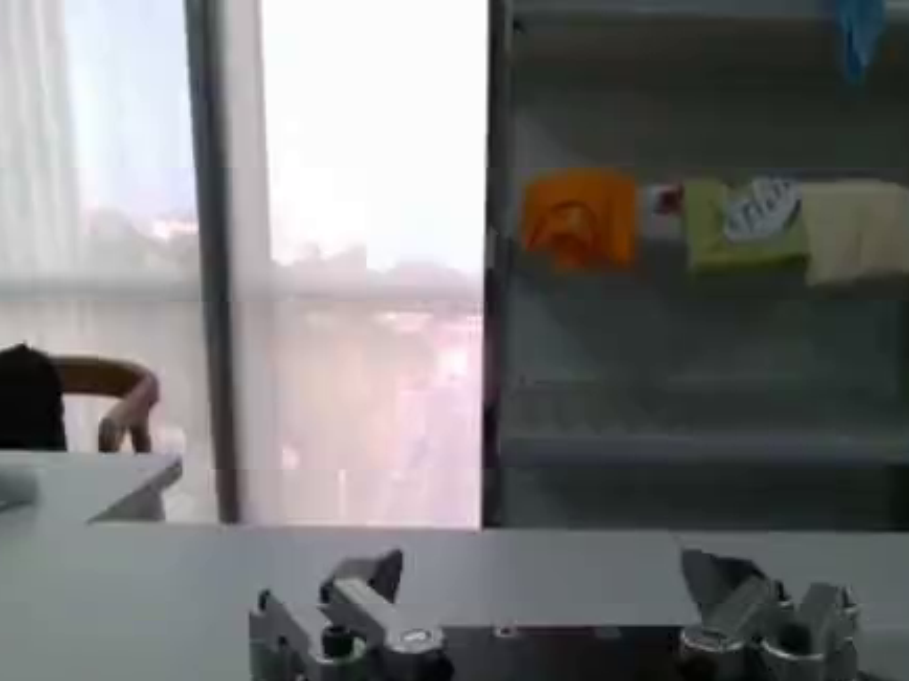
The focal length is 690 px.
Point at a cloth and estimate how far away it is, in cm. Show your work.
Pixel: (577, 225)
Endpoints: (522, 218), (635, 218)
Size in pixels = 635 − 522 = 113 px
True size ≈ 17.8 cm
Distance = focal length × true size / size in pixels = 690 × 17.8 / 113 = 108.7 cm
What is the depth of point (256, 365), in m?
1.758
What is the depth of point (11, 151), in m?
1.689
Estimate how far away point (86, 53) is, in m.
1.643
